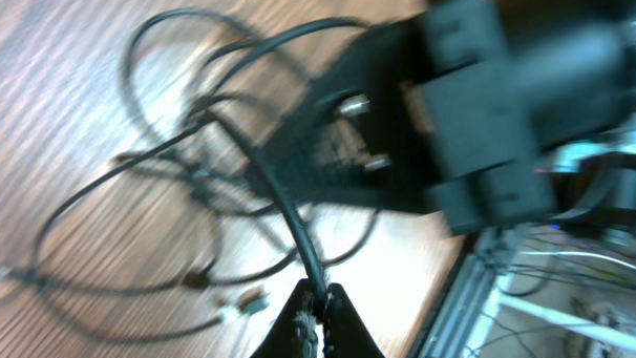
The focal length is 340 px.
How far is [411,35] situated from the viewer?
11.0cm

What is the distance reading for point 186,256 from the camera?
29.5 cm

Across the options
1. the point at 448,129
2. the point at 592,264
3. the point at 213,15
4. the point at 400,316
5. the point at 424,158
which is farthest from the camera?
the point at 592,264

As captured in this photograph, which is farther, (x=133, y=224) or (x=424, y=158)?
(x=133, y=224)

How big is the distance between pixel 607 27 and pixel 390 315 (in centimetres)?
34.9

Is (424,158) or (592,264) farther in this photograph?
(592,264)

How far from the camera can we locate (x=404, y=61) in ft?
0.37

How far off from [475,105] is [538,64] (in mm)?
28

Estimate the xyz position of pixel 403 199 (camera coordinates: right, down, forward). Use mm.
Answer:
(32, 8, 128)

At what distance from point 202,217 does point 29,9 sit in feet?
0.65

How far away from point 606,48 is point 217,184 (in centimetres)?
27.4

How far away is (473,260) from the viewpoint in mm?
409

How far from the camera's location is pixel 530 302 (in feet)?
5.09

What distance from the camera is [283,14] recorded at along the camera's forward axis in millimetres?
328

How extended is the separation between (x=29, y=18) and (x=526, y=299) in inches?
75.69

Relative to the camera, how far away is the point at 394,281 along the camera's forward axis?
1.260 feet

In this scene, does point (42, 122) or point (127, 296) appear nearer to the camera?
point (42, 122)

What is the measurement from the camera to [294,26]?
1.089 feet

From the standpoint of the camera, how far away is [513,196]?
0.09 meters

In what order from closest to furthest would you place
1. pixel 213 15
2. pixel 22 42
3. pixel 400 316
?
pixel 22 42, pixel 213 15, pixel 400 316

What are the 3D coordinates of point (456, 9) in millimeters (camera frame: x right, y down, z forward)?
(34, -42, 84)

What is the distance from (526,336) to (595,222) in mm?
1673

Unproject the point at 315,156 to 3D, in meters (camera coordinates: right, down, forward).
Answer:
(-0.001, -0.009, 0.141)
